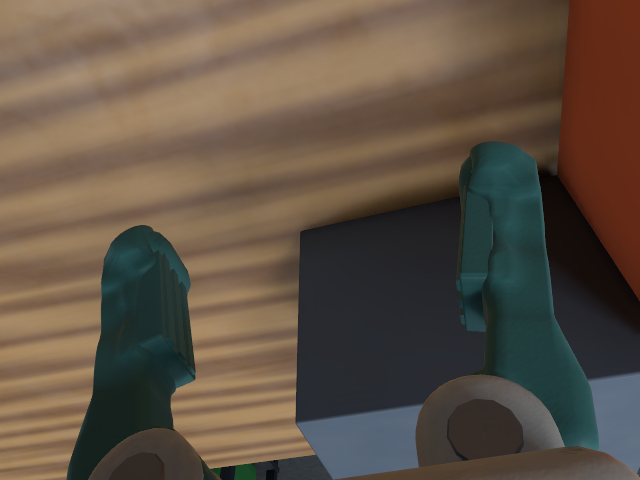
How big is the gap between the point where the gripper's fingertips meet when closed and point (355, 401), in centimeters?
20.1

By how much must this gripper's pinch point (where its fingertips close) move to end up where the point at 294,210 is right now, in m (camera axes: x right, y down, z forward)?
(-0.020, -0.020, 0.287)

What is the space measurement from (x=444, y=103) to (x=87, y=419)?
0.320 metres

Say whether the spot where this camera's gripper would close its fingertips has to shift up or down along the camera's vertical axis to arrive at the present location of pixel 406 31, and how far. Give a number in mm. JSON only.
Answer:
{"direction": "up", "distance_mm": 130}

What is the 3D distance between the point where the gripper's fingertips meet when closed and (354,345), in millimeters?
215

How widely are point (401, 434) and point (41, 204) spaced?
0.340 m

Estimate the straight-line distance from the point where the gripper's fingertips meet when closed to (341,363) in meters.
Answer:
0.212

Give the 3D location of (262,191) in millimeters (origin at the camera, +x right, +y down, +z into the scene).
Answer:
(-48, -40, 396)

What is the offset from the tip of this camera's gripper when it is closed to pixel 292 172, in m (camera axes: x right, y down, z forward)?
(-0.020, -0.049, 0.260)

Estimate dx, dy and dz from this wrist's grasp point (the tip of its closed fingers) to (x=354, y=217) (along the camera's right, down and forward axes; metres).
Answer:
(0.032, -0.014, 0.293)

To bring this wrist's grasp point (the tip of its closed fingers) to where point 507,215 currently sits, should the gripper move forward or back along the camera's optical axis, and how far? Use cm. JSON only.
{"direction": "back", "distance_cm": 3.0}

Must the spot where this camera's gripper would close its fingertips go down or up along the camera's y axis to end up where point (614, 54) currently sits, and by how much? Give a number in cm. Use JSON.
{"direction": "up", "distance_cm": 9.2}

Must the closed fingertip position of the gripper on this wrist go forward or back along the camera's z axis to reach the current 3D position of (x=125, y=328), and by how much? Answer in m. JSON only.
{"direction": "back", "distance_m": 0.025}

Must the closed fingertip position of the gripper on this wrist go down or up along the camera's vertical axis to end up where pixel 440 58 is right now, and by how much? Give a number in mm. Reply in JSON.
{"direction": "up", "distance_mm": 117}

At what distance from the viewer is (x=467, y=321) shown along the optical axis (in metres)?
0.092

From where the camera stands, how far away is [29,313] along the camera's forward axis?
0.500 m

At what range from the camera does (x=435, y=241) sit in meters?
0.371

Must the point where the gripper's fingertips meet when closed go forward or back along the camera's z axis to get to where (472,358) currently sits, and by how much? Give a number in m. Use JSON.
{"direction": "forward", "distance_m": 0.169}

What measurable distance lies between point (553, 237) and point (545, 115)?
3.57 inches

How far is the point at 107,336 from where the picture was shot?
0.099 meters
